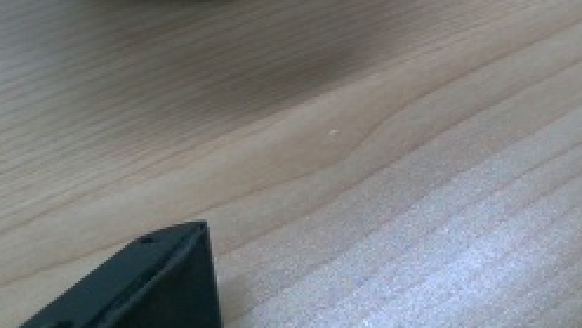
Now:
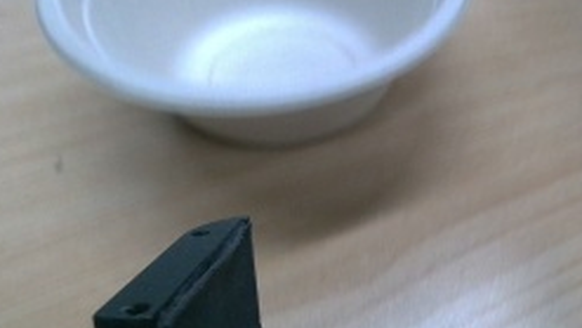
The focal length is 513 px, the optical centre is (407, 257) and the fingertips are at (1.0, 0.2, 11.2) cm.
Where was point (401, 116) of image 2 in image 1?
out of view
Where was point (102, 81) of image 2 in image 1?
out of view
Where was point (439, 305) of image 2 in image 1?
[431, 187]
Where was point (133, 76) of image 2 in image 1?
out of view
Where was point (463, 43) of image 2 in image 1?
out of view
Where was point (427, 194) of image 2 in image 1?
[411, 47]
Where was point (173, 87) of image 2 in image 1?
out of view
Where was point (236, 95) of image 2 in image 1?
out of view
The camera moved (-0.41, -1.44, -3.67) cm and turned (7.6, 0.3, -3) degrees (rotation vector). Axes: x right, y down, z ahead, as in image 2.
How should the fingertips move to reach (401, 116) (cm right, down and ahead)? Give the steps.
Same point in image 1: out of view, so can't triangulate
Depth ≈ 19.1 cm
Right of the camera = (x − centre x) × depth ÷ focal length = (401 − 407) × 19.1 ÷ 513 = -0.2 cm
Down from the camera = (y − centre y) × depth ÷ focal length = (116 − 257) × 19.1 ÷ 513 = -5.2 cm
Offset = (right, down, depth) − fingertips = (-0.2, -5.2, 19.1) − (1.0, 0.2, 11.2) = (-1.2, -5.4, 7.9) cm
Is that point where the fingertips would close? no
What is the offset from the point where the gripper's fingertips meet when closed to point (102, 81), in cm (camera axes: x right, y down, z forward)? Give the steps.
Same point in image 1: out of view, so can't triangulate
Depth ≈ 13.4 cm
Right of the camera = (x − centre x) × depth ÷ focal length = (102 − 407) × 13.4 ÷ 513 = -8.0 cm
Down from the camera = (y − centre y) × depth ÷ focal length = (81 − 257) × 13.4 ÷ 513 = -4.6 cm
Offset = (right, down, depth) − fingertips = (-8.0, -4.6, 13.4) − (1.0, 0.2, 11.2) = (-9.0, -4.8, 2.2) cm
Is that point where the fingertips would close? no
